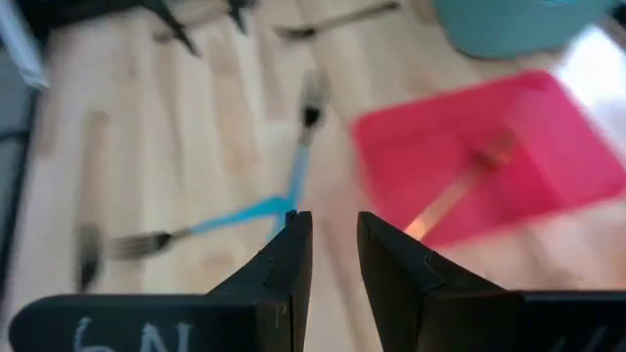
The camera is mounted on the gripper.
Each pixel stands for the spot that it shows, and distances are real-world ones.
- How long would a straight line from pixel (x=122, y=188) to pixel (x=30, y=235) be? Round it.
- around 11cm
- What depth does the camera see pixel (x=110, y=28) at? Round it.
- around 49cm
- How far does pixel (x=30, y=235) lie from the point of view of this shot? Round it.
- around 34cm
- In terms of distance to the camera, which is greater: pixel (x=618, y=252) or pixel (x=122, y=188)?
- pixel (x=122, y=188)
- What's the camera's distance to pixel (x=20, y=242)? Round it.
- around 34cm
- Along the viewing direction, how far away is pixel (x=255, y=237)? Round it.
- around 31cm
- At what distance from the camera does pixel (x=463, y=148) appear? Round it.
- around 32cm
